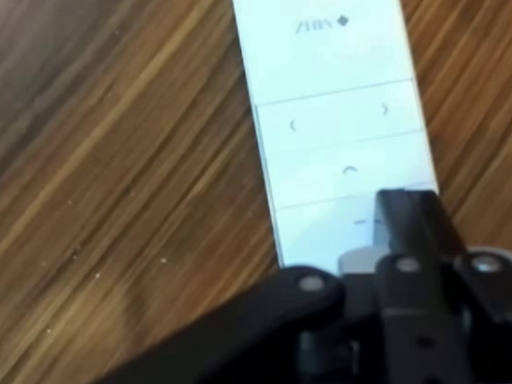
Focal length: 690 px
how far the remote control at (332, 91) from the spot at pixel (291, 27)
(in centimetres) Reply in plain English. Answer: About 2.0 cm, straight-line.
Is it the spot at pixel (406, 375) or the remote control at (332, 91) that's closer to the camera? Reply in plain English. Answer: I'd say the spot at pixel (406, 375).
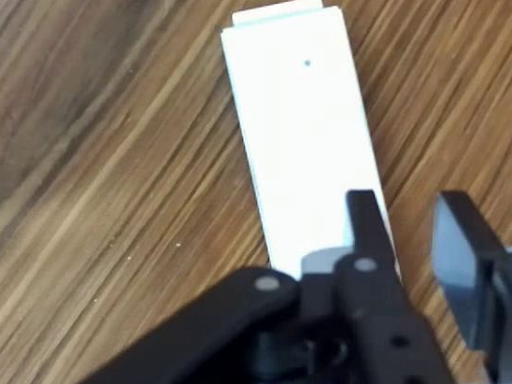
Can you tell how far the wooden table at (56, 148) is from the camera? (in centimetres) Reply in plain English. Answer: 25.4 cm.
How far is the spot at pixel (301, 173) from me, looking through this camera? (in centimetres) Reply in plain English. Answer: Its depth is about 23.9 cm.
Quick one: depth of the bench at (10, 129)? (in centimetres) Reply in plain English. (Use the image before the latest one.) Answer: Looks like 19.5 cm.
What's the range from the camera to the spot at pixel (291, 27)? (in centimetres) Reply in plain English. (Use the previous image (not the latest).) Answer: 17.9 cm or so.
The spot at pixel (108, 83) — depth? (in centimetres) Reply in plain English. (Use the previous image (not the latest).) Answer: 19.5 cm, roughly.
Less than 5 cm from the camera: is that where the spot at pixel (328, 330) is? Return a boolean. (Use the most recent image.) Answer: false
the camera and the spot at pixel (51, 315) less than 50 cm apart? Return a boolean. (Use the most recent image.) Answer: true
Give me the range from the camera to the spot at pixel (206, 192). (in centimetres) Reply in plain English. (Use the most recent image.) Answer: 25.4 cm from the camera.
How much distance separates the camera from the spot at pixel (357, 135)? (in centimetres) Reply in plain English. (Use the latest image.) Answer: Roughly 23.9 cm.
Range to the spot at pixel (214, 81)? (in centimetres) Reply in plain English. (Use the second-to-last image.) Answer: I'd say 19.4 cm.
